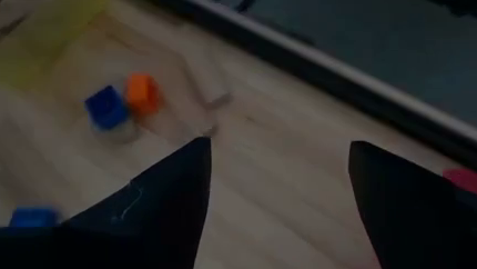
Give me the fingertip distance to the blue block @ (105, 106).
28.6 cm
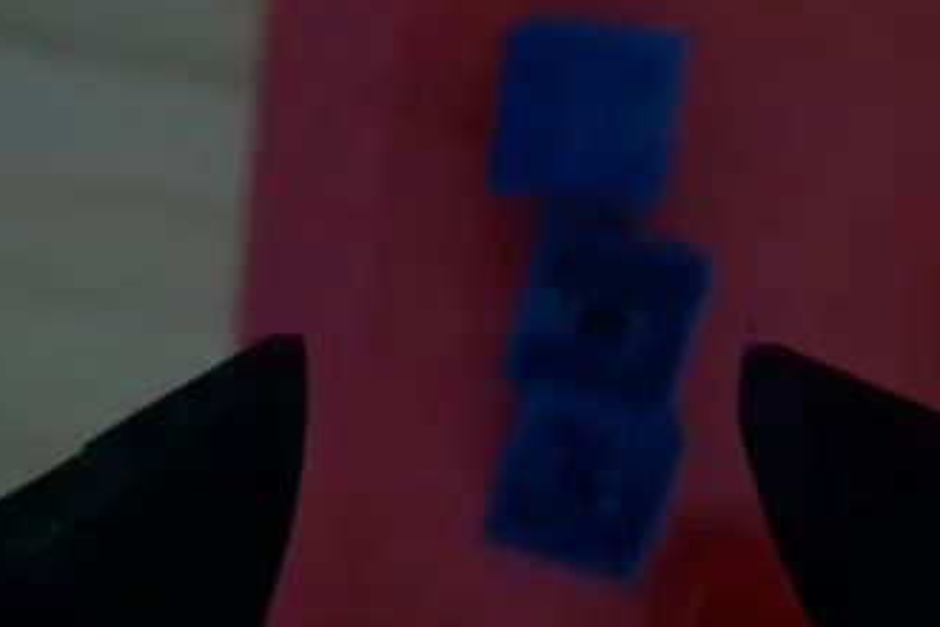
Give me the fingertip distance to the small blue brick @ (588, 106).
7.0 cm
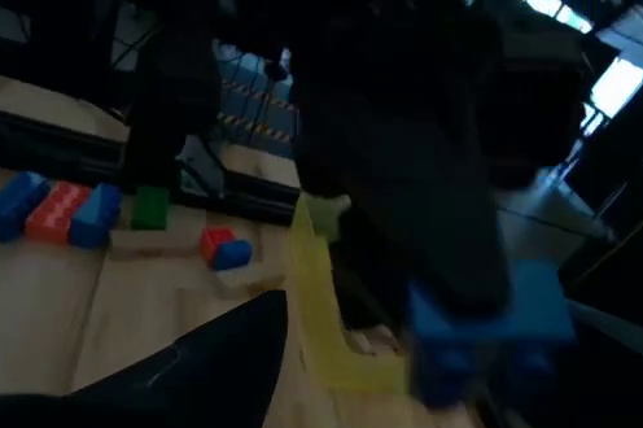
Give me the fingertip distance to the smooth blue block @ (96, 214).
38.8 cm
